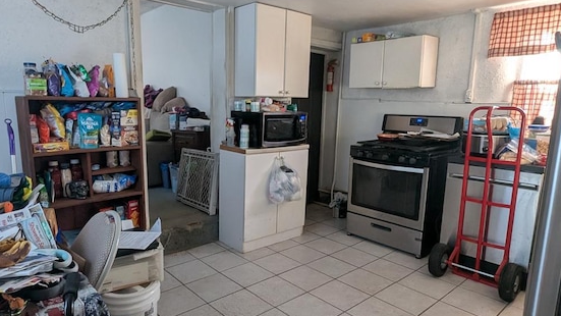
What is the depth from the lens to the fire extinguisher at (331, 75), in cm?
462.1
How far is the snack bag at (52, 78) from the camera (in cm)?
228.5
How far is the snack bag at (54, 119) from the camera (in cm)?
229.5
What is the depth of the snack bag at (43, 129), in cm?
226.4
